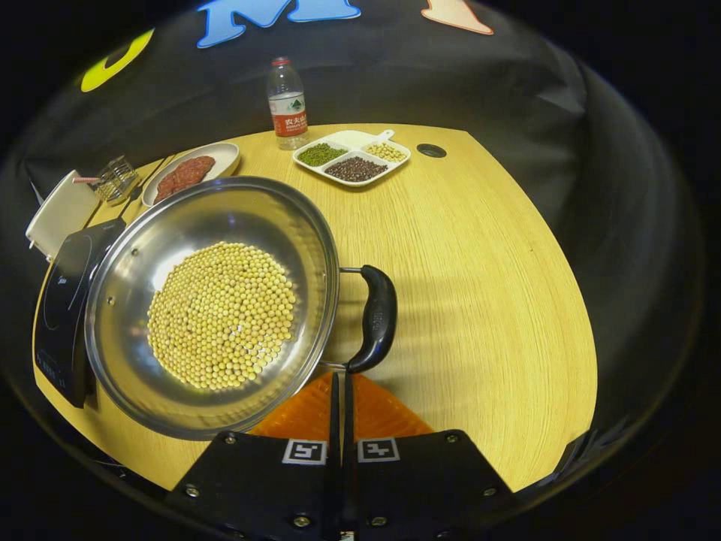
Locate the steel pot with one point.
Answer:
[125, 315]

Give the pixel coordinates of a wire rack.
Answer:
(117,179)

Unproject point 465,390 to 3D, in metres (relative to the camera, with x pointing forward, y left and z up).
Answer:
(0.169, -0.093, -0.115)

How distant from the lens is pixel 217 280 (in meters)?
0.21

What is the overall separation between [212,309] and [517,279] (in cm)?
32.5

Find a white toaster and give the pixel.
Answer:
(53,222)

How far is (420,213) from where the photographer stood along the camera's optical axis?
0.28m

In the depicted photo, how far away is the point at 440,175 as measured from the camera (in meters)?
0.33

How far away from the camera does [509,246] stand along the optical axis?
25.8 centimetres

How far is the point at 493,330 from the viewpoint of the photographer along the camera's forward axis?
0.656 ft

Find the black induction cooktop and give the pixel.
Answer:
(61, 300)

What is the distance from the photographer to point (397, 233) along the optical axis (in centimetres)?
26.6

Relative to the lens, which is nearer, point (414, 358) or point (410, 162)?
point (414, 358)

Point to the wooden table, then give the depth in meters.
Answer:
(494, 300), 0.219 meters

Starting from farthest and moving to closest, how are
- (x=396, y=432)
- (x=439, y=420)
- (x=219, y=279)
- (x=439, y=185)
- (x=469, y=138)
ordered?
(x=469, y=138)
(x=439, y=185)
(x=219, y=279)
(x=439, y=420)
(x=396, y=432)

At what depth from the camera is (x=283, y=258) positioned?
217mm

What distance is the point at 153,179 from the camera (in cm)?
31.3

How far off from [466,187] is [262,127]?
0.47 meters

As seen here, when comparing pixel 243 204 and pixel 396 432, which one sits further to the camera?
pixel 243 204

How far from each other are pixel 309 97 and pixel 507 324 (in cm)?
55.9

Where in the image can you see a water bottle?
(287, 105)

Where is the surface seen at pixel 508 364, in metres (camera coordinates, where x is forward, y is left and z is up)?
(0.181, -0.143, -0.098)

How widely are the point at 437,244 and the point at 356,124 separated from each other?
1.289 ft
